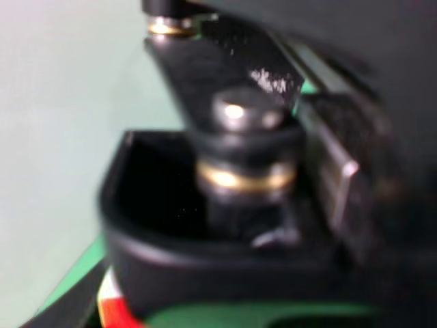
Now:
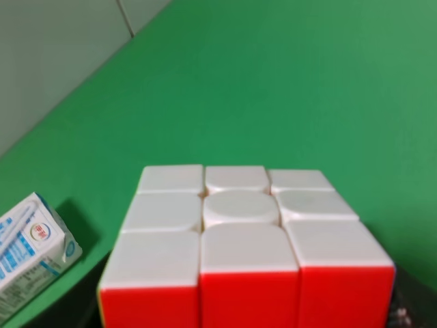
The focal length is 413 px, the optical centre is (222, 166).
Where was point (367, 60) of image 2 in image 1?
out of view
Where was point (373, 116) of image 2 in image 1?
out of view
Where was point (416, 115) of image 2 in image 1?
out of view
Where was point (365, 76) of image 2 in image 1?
out of view
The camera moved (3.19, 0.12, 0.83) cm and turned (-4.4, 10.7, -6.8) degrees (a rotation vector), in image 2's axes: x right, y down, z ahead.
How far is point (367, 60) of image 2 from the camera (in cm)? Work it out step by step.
Same point in image 1: out of view, so can't triangulate
Depth ≈ 42.9 cm
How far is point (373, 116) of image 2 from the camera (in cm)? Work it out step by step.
Same point in image 1: out of view, so can't triangulate
Depth ≈ 39.0 cm
